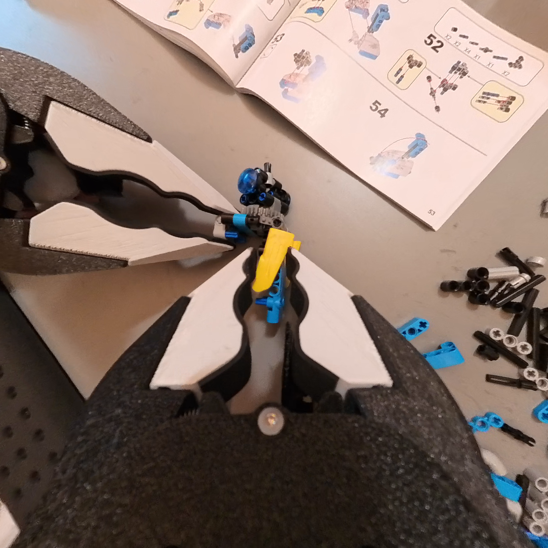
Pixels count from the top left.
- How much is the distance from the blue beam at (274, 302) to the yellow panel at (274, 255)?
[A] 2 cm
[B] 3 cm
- B
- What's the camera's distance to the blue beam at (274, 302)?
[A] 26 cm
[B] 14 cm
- B
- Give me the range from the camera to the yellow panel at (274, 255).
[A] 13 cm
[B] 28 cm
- A
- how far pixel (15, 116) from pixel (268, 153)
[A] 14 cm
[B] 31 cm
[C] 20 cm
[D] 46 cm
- A
